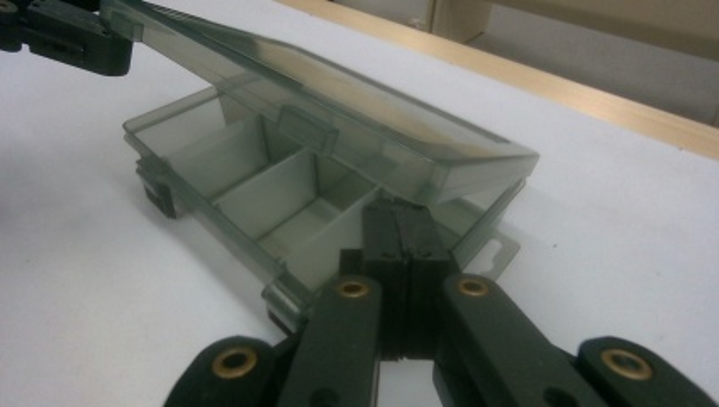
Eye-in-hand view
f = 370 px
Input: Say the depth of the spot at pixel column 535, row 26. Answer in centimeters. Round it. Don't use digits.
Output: Two hundred nineteen centimetres.
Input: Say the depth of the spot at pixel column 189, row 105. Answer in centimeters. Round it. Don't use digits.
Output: Twenty-four centimetres.
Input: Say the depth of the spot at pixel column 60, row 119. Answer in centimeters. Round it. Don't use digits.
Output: Twenty-nine centimetres.
